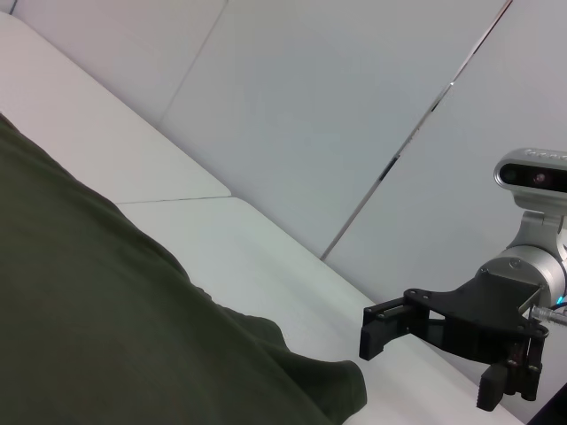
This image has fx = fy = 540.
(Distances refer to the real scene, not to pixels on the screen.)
Distance (pixel <211, 23>, pixel <33, 181>): 486 mm
estimated depth of pixel <30, 77>: 794 mm
camera depth of pixel <237, 88>: 896 mm
estimated depth of pixel <33, 181>: 531 mm
pixel <156, 60> depth estimate: 943 mm
camera range to pixel <142, 202>: 653 mm
pixel <211, 23> camera range: 902 mm
